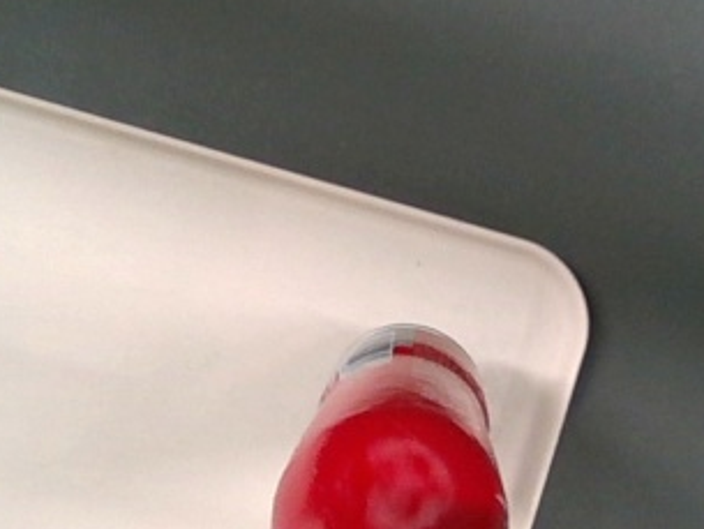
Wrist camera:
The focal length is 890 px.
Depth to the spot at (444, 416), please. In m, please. 0.175 meters
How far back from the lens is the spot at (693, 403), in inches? 13.6 inches
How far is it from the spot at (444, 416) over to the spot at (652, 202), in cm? 21.0 centimeters
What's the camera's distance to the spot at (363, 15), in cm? 36.6 centimeters
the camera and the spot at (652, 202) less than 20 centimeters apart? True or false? False
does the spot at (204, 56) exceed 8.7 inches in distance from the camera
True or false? True
